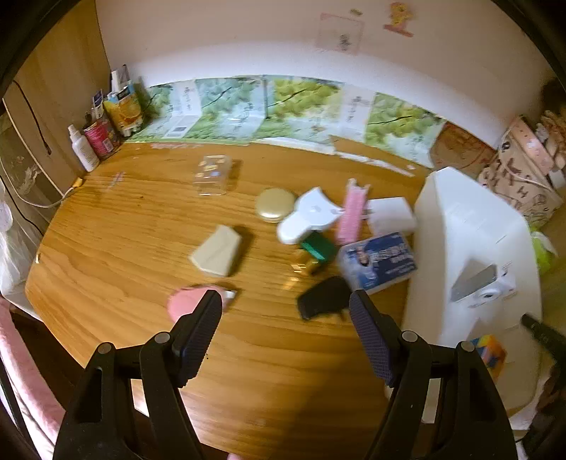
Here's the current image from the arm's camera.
What is the depth value of the spot at (x=227, y=348)? Answer: 20.5 centimeters
I need the actual distance from the spot at (x=377, y=201) to the spot at (x=331, y=298), not the on-screen one. Answer: 14.6 centimeters
Tell me the distance from the viewpoint to the spot at (x=313, y=100). Answer: 35.9 centimeters
What distance separates the spot at (x=377, y=201) from the camera? Answer: 27.0 centimeters
When you look at this picture and think about how far things are from the camera, which would you say is nearer, the spot at (x=201, y=100) or the spot at (x=331, y=298)? Answer: The spot at (x=331, y=298)
